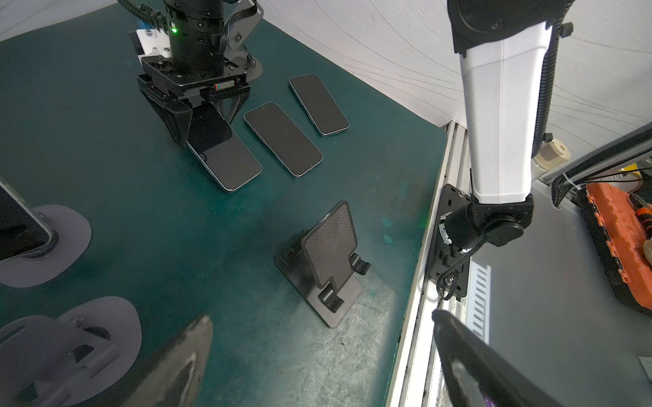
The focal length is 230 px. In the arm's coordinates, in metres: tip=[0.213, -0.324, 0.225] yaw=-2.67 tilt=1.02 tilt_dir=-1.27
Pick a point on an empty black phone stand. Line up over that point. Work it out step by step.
Empty black phone stand: at (329, 260)
Going straight down, the gripper lands at: (274, 334)
Error right in the image ≈ 0.041 m
Error up in the image ≈ 0.061 m
Image right, in the arm's axes = (cos(yaw), sin(yaw)) = (cos(-2.67), sin(-2.67)) = (-0.891, -0.454)
Image up, in the arm's axes = (-sin(yaw), cos(yaw)) = (0.454, -0.891)
Move = error right × image right + error up × image up = 0.041 × (-0.891, -0.454) + 0.061 × (0.454, -0.891) = (-0.009, -0.073) m
Goal = tip + move = (0.213, -0.324) + (-0.009, -0.073) = (0.204, -0.397) m
Distance to move = √((-0.009)² + (-0.073)²) = 0.074 m
Lined up before the move (within 0.02 m)? 0.074 ≥ 0.02, so no
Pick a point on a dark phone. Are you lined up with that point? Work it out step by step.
Dark phone: at (226, 158)
Going straight down, the gripper lands at: (274, 334)
Error right in the image ≈ -0.097 m
Error up in the image ≈ 0.218 m
Image right, in the arm's axes = (cos(yaw), sin(yaw)) = (cos(-2.67), sin(-2.67)) = (-0.891, -0.454)
Image up, in the arm's axes = (-sin(yaw), cos(yaw)) = (0.454, -0.891)
Move = error right × image right + error up × image up = -0.097 × (-0.891, -0.454) + 0.218 × (0.454, -0.891) = (0.185, -0.150) m
Goal = tip + move = (0.213, -0.324) + (0.185, -0.150) = (0.398, -0.474) m
Distance to move = √(0.185² + (-0.150)²) = 0.238 m
Lined up (within 0.02 m)? 0.238 ≥ 0.02, so no
